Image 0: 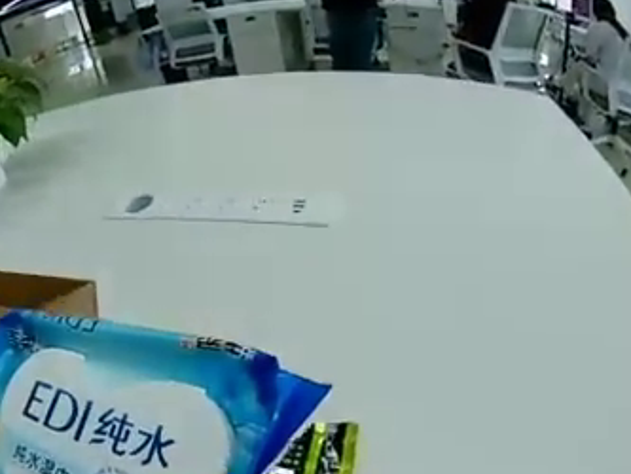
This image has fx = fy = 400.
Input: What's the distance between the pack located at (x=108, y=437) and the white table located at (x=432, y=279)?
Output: About 29.5 centimeters.
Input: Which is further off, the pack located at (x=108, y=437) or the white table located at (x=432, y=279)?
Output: The white table.
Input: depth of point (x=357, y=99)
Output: About 73.5 centimeters.
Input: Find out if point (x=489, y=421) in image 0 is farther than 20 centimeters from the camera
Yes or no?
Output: Yes.
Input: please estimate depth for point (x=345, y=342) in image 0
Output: About 29.8 centimeters.
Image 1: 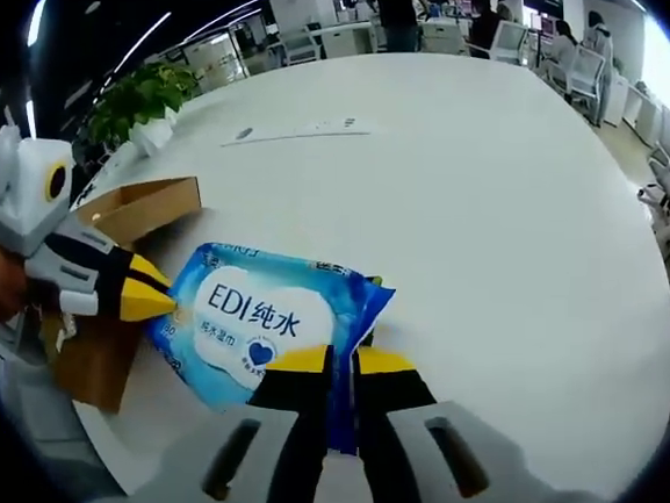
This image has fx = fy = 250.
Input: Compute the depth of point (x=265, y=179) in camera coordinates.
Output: About 29.6 centimeters.
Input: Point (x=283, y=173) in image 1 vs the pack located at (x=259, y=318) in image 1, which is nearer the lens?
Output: The pack located at (x=259, y=318) in image 1.
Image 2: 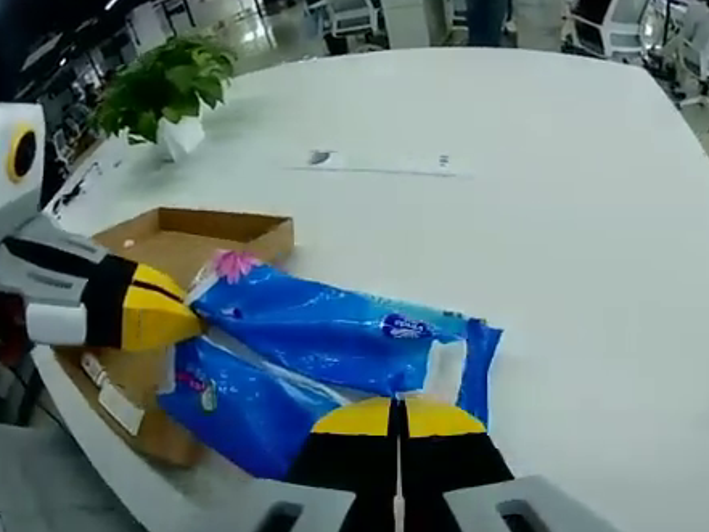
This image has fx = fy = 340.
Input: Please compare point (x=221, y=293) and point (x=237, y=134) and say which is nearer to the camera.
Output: Point (x=221, y=293).
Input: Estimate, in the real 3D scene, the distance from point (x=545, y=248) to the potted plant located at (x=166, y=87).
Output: About 78.0 centimeters.
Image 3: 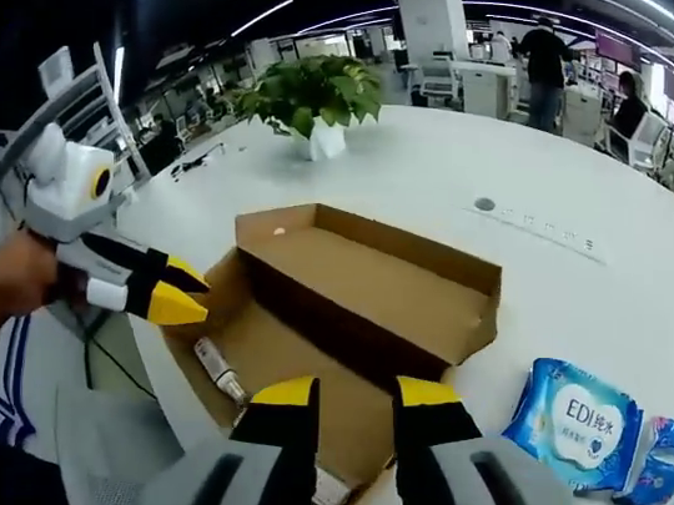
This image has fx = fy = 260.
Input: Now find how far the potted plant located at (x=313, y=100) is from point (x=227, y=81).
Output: About 650.0 centimeters.
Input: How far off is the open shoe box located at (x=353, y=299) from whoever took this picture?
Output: About 24.1 centimeters.
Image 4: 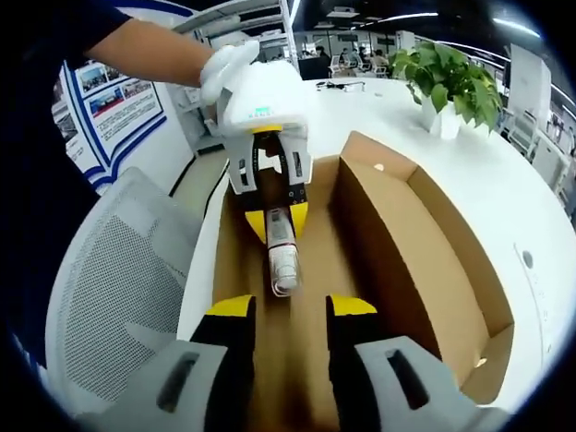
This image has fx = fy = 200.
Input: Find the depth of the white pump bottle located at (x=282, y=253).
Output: About 18.0 centimeters.
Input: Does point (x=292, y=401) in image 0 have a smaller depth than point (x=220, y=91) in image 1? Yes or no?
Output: Yes.
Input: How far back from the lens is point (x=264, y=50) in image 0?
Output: About 288.4 centimeters.
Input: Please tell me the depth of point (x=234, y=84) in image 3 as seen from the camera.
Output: About 511.8 centimeters.
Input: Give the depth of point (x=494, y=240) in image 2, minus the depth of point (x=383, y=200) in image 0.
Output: -9.7 centimeters.
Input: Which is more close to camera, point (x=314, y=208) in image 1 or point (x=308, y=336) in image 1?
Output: Point (x=308, y=336) in image 1.
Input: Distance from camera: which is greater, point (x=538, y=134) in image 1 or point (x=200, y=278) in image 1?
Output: Point (x=538, y=134) in image 1.
